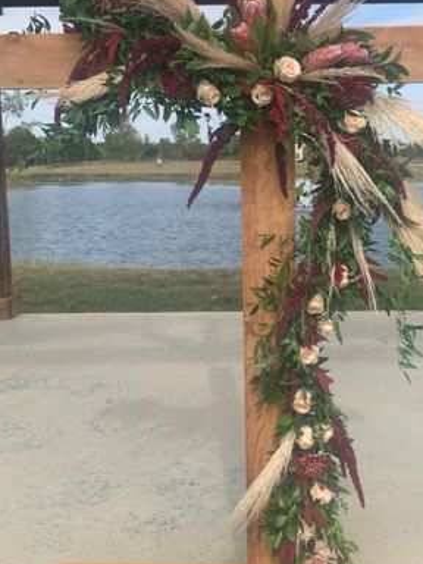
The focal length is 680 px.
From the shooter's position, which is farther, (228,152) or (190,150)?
(190,150)

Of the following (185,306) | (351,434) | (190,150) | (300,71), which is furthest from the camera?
(185,306)

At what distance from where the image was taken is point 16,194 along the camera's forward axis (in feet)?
33.7

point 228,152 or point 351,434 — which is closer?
point 228,152

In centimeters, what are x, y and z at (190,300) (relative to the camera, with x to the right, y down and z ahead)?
(-20, 17, 645)

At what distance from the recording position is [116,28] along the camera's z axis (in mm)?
1453

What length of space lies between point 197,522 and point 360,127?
4.44 feet

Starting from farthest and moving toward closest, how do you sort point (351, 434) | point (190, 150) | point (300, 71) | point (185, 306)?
point (185, 306) → point (351, 434) → point (190, 150) → point (300, 71)

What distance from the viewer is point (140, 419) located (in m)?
2.98

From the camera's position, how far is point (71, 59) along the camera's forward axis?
1.52 m

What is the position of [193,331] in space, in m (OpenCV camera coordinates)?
(-0.11, 0.31, 4.33)

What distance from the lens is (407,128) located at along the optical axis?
1.41m

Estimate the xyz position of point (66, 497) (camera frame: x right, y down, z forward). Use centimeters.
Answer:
(-48, 72, 232)

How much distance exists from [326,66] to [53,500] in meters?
1.67

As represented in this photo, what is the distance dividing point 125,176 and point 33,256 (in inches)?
103

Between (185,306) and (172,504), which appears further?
(185,306)

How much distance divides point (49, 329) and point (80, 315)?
39 cm

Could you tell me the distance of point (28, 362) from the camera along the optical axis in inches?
150

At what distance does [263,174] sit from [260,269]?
0.69 ft

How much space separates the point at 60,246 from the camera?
9.30m

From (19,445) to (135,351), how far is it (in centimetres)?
128

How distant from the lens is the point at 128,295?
6.68m

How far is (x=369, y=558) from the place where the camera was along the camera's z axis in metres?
1.93
